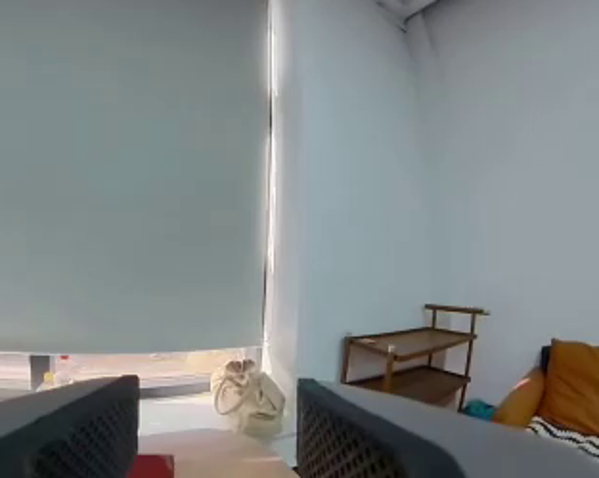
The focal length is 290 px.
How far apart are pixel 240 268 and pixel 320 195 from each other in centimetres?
45.3

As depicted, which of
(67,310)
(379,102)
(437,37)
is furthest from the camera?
(437,37)

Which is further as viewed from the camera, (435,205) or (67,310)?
(435,205)

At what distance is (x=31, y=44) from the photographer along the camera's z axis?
0.665 metres

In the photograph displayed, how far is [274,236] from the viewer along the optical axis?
127.8 cm

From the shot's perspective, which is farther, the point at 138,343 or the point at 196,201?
the point at 196,201

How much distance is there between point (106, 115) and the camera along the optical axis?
86.1 cm

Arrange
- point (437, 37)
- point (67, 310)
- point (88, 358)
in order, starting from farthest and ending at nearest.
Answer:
point (437, 37), point (88, 358), point (67, 310)

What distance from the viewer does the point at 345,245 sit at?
1310 mm

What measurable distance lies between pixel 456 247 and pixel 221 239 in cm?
135.9

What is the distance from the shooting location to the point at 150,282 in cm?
95.0

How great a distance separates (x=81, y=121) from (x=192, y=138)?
441 millimetres

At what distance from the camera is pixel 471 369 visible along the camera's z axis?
1507mm

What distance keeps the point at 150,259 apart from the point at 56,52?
2.986 ft

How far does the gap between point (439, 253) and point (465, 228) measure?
215mm

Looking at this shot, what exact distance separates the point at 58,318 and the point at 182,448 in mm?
599

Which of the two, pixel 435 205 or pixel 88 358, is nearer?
pixel 88 358

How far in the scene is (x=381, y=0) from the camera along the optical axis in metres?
1.719

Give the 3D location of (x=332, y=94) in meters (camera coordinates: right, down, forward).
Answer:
(0.176, -0.676, 1.325)

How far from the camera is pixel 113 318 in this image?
0.859 meters

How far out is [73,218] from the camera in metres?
0.785

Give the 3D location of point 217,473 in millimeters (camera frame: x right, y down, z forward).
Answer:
(-172, 597, 594)

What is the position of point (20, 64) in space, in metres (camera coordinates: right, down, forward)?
(-0.975, -0.678, 0.644)
